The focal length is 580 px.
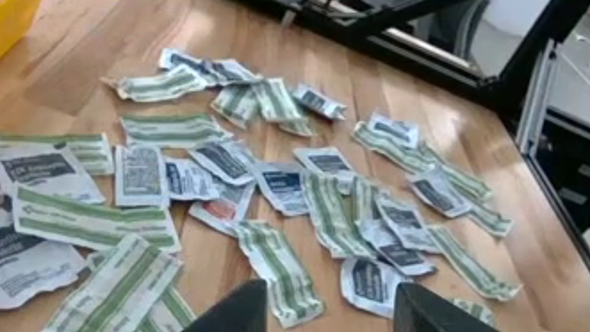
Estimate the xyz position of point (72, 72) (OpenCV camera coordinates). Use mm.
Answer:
(-169, -70, 440)

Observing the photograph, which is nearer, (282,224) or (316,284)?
(316,284)

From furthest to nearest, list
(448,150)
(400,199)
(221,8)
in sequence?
(221,8) → (448,150) → (400,199)

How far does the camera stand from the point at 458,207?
51.9 cm

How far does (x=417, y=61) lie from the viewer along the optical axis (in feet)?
2.60

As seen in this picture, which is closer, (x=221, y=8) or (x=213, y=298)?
(x=213, y=298)

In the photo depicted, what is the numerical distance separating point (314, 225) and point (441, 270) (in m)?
0.10

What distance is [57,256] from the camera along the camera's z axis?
286mm

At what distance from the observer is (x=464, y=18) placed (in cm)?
213.0

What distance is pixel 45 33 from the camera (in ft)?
1.55

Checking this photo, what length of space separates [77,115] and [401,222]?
0.25 metres

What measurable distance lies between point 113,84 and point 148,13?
0.17 metres

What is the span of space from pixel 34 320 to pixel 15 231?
5.6 cm

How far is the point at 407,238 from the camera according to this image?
1.424ft

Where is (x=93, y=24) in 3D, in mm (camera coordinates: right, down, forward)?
(-179, -125, 521)

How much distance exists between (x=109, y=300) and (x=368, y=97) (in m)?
0.44

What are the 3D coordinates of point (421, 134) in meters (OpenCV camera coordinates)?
(0.136, -0.032, 0.631)

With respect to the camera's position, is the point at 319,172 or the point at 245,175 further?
the point at 319,172

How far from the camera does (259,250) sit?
1.160 feet

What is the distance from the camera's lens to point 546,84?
2.464 feet

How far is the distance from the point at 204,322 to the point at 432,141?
571 mm

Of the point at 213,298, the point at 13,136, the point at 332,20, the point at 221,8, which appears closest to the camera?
the point at 213,298

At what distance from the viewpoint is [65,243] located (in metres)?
0.29
